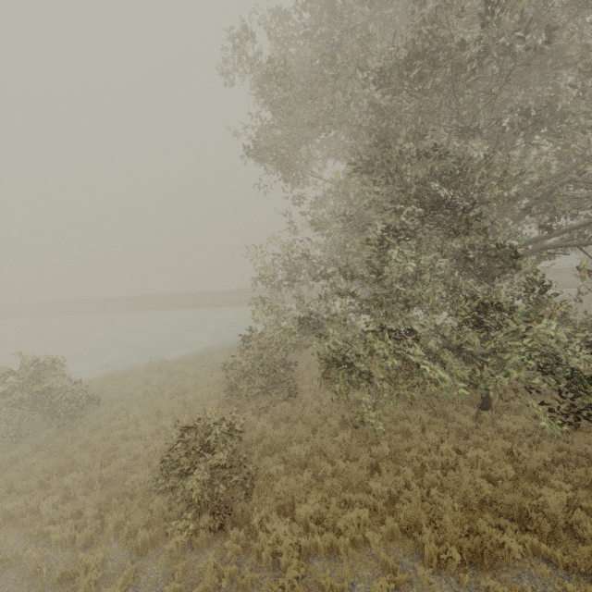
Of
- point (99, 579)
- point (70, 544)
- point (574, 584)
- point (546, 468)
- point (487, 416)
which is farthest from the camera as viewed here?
point (487, 416)

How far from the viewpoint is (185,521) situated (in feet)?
23.5

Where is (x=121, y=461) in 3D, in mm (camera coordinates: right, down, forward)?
(-5743, 5439, 9750)

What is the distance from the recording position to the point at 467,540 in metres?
6.27

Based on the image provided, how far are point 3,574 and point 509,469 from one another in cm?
1269

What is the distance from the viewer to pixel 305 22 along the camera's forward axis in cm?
886

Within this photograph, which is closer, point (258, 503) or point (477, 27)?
point (477, 27)

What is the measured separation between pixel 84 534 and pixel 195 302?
26.8m

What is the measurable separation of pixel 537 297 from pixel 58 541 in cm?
1326

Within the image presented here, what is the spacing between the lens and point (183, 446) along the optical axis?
7375mm

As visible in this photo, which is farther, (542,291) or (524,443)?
(524,443)

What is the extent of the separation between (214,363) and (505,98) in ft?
54.7

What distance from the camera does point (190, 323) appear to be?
1073 inches

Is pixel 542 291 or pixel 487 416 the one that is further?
pixel 487 416

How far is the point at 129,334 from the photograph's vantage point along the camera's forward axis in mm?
25844

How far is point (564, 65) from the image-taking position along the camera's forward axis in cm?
660

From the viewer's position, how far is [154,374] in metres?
15.7

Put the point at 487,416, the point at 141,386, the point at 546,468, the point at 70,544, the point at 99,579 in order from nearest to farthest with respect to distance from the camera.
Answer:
the point at 99,579 < the point at 70,544 < the point at 546,468 < the point at 487,416 < the point at 141,386

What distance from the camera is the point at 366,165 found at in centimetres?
714

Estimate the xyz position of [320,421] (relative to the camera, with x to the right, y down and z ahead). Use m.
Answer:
(0.90, 4.59, 10.84)

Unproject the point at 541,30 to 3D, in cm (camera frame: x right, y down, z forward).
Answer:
(528, -569, 636)

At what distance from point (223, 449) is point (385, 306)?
569 cm

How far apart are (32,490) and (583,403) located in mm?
15260
